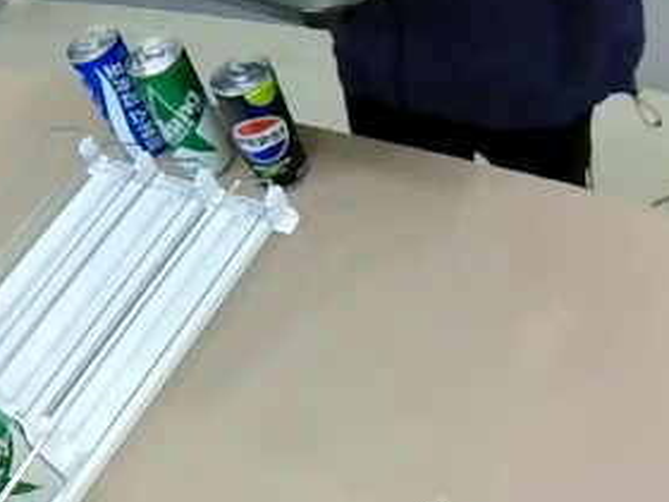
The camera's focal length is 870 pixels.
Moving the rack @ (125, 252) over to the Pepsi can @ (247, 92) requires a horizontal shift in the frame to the right.
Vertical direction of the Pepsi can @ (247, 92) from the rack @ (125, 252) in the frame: up
